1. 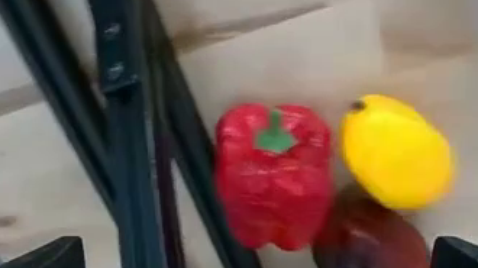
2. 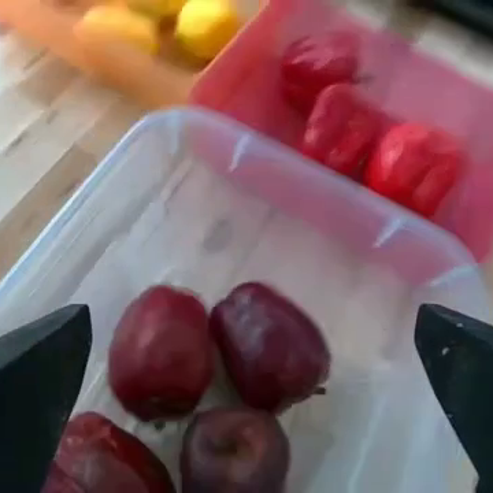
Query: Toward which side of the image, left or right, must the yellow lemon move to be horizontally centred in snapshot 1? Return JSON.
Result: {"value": "left"}
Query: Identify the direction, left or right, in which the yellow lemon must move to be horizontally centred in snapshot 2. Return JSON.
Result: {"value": "right"}
